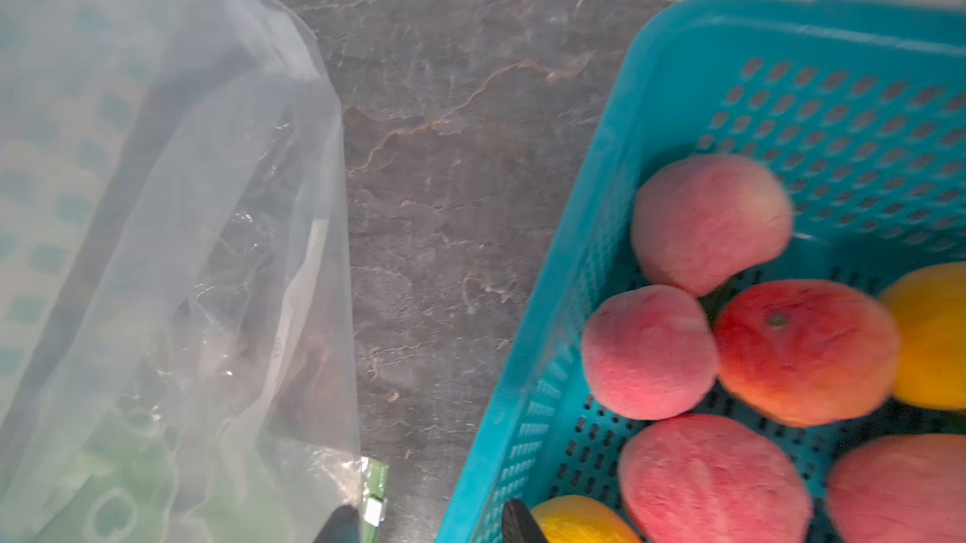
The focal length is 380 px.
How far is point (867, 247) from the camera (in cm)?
21.9
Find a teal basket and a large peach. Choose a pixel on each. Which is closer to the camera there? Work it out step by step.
Teal basket: pixel (829, 87), depth ≈ 16.8 cm
Large peach: pixel (713, 211), depth ≈ 18.9 cm
Comparison: 16.8 < 18.9
Closer to the camera: teal basket
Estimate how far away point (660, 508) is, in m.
0.182
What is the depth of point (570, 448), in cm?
25.3
